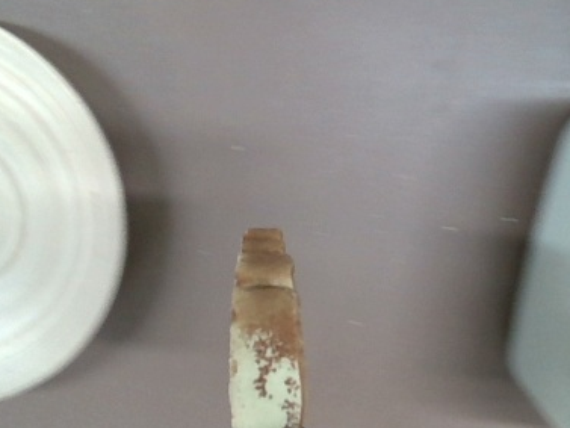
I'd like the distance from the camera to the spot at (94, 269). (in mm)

448 mm

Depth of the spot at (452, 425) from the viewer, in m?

0.497 m

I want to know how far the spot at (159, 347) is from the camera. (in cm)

49.2 cm

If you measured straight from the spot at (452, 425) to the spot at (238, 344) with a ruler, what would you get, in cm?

40.5 cm

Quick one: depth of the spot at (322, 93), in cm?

44.9 cm

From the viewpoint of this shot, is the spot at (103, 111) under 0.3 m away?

no

